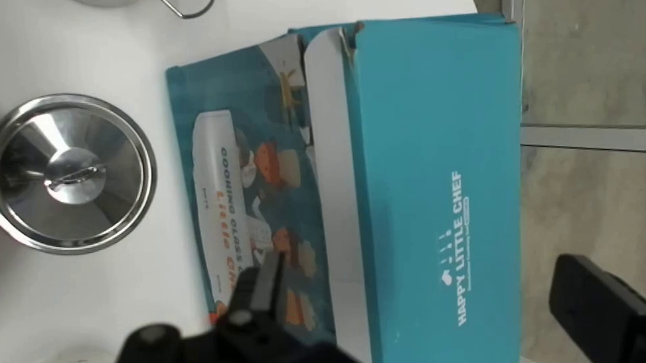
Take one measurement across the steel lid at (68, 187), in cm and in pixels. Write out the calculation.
True span ≈ 9.6 cm
Edges: (68, 94), (68, 253)
Span in pixels = 253 − 94 = 159 px
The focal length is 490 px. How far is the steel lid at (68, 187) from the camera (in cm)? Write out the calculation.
Depth = focal length × true span / span in pixels = 490 × 9.6 / 159 = 29.6 cm
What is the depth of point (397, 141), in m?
0.209
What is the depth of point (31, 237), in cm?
28.6
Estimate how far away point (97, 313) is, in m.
0.317
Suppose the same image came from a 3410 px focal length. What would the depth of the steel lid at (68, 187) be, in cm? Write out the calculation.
Depth = focal length × true span / span in pixels = 3410 × 9.6 / 159 = 205.9 cm
